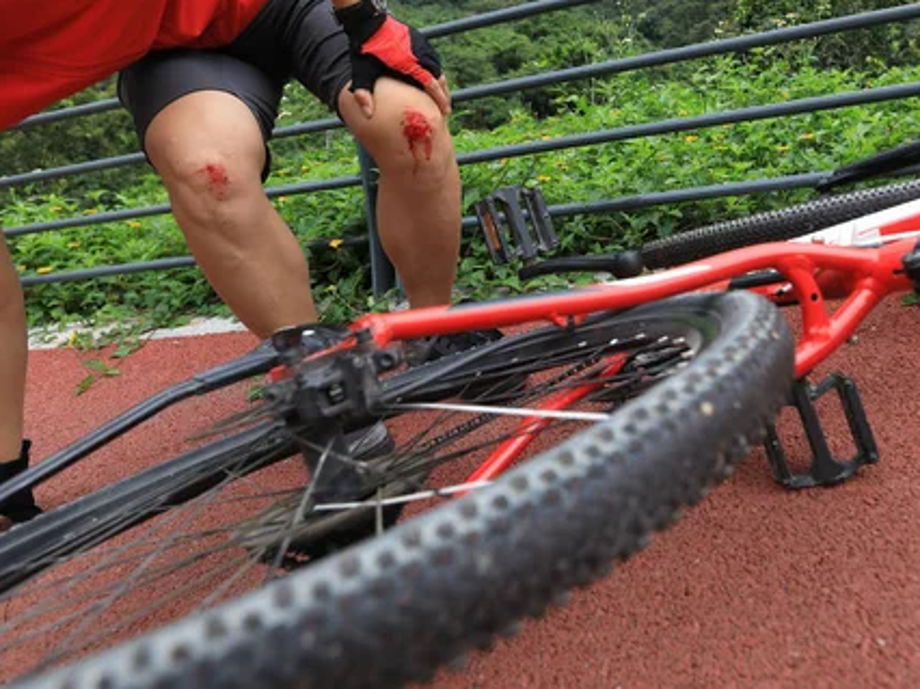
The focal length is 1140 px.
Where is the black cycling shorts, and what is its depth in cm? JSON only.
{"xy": [253, 57], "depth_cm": 181.8}
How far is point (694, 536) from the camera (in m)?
1.458
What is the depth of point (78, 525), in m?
1.272
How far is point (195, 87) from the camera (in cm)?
168.4
